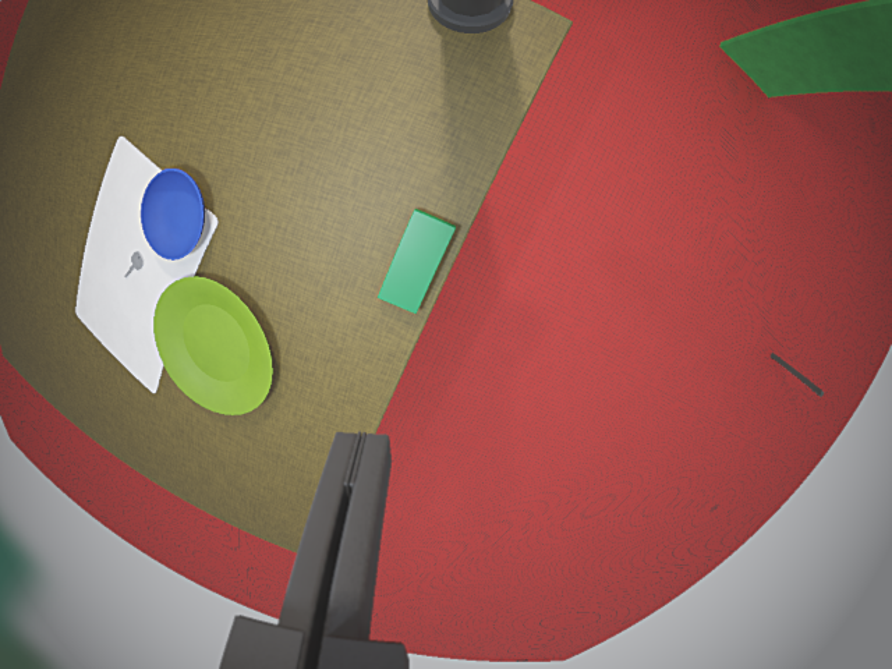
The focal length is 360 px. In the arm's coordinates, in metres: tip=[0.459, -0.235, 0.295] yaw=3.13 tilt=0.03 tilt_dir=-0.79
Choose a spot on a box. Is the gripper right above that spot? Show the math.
Box: pixel (416, 261)
Where the gripper would land: (417, 275)
Offset right in the image ≈ -0.002 m
Offset up in the image ≈ 0.015 m
Image right, in the arm's axes = (cos(yaw), sin(yaw)) = (cos(3.13), sin(3.13)) = (-1.000, 0.012)
Image up, in the arm's axes = (-sin(yaw), cos(yaw)) = (-0.012, -1.000)
Move = offset right * image right + offset up * image up = -0.002 * (-1.000, 0.012) + 0.015 * (-0.012, -1.000) = (0.002, -0.015) m
Goal = tip + move = (0.459, -0.235) + (0.002, -0.015) = (0.461, -0.250) m
Distance to move = sqrt(0.002^2 + (-0.015)^2) = 0.015 m
Lined up (within 0.02 m)? 0.015 < 0.02, so yes
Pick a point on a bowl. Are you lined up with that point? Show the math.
Bowl: pixel (172, 213)
Where the gripper would land: (417, 275)
Offset right in the image ≈ -0.326 m
Offset up in the image ≈ 0.088 m
Image right, in the arm's axes = (cos(yaw), sin(yaw)) = (cos(3.13), sin(3.13)) = (-1.000, 0.012)
Image up, in the arm's axes = (-sin(yaw), cos(yaw)) = (-0.012, -1.000)
Move = offset right * image right + offset up * image up = -0.326 * (-1.000, 0.012) + 0.088 * (-0.012, -1.000) = (0.325, -0.092) m
Goal = tip + move = (0.459, -0.235) + (0.325, -0.092) = (0.784, -0.327) m
Distance to move = sqrt(0.325^2 + (-0.092)^2) = 0.338 m
Lined up (within 0.02 m)? 0.338 >= 0.02, so no
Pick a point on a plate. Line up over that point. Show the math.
Plate: pixel (212, 346)
Where the gripper would land: (417, 275)
Offset right in the image ≈ -0.295 m
Offset up in the image ≈ -0.099 m
Image right, in the arm's axes = (cos(yaw), sin(yaw)) = (cos(3.13), sin(3.13)) = (-1.000, 0.012)
Image up, in the arm's axes = (-sin(yaw), cos(yaw)) = (-0.012, -1.000)
Move = offset right * image right + offset up * image up = -0.295 * (-1.000, 0.012) + (-0.099) * (-0.012, -1.000) = (0.296, 0.095) m
Goal = tip + move = (0.459, -0.235) + (0.296, 0.095) = (0.755, -0.140) m
Distance to move = sqrt(0.296^2 + 0.095^2) = 0.311 m
Lined up before moving (within 0.02 m)? 0.311 >= 0.02, so no
